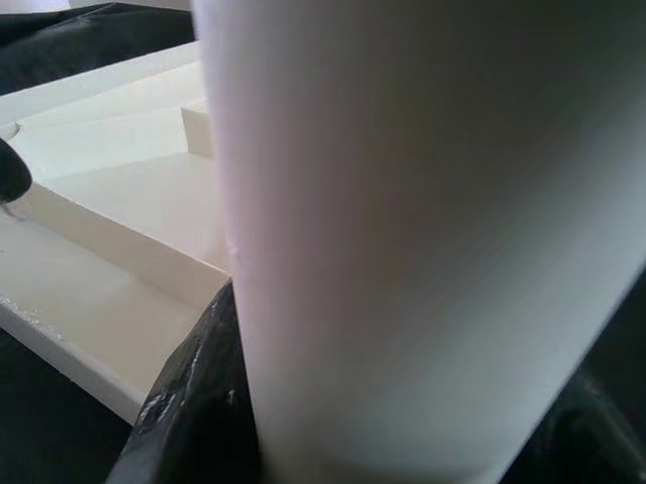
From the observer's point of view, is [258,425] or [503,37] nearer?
[503,37]

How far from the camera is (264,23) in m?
0.047

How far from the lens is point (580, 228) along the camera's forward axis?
0.050 m

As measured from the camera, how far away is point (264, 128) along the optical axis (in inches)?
2.07

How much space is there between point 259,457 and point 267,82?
0.179 ft

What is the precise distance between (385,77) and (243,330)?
0.129ft

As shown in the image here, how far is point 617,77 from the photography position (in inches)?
1.71

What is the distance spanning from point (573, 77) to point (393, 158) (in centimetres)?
2.0

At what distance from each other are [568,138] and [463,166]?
0.46 inches

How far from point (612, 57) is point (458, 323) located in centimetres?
3.5

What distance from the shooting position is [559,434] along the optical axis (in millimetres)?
58

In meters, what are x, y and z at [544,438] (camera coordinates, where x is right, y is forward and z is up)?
(0.032, 0.059, -0.029)

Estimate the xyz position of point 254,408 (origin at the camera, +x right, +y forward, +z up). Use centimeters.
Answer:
(-1.0, 6.2, -2.6)

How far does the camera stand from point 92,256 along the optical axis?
0.654 feet

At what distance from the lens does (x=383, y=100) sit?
1.78 inches

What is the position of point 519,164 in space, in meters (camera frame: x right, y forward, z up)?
(0.022, 0.046, 0.008)

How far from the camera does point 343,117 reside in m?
0.047

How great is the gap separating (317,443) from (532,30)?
56 mm

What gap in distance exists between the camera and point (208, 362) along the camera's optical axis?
61mm
